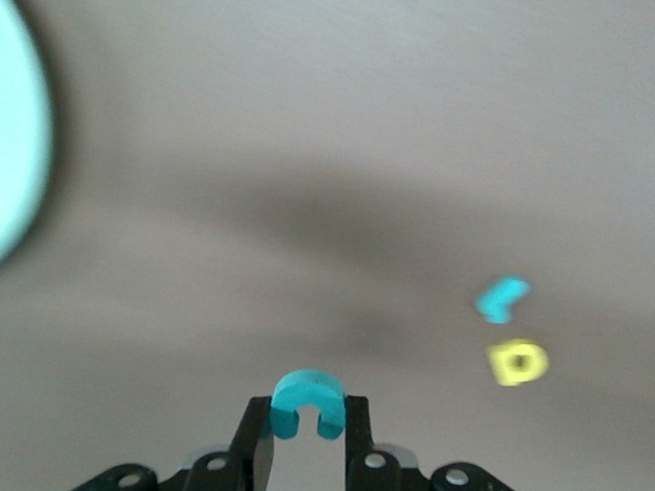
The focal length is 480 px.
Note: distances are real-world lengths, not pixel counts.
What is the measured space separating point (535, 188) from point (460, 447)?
6.39 inches

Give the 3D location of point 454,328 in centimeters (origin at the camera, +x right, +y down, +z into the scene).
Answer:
(7.1, 4.7, 26.7)

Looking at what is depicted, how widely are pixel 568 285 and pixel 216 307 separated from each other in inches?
7.64

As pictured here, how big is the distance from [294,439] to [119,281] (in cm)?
13.9

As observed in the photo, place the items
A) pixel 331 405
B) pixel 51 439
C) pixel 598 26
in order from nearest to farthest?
pixel 331 405 → pixel 598 26 → pixel 51 439

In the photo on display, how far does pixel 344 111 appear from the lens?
23.5 cm

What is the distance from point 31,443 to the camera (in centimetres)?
29.9

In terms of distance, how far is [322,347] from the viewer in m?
0.27

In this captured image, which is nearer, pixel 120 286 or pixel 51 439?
pixel 120 286

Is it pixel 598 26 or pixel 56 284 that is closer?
pixel 598 26

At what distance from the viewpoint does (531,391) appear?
0.910 feet

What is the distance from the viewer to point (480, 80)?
22.9cm

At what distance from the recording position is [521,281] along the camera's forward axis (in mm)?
251

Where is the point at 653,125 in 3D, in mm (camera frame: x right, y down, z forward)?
(162, -60, 232)

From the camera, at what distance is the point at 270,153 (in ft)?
0.79

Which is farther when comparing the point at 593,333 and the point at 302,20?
the point at 593,333

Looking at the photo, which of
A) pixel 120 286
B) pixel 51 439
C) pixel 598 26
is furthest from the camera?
pixel 51 439

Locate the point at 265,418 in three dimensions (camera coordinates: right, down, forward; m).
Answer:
(-0.019, 0.054, 0.149)

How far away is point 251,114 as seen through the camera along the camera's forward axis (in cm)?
23.7

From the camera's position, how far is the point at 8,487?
0.31 m

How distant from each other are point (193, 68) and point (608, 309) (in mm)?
254

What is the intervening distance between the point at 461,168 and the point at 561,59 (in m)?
0.07

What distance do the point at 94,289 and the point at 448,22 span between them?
0.756ft
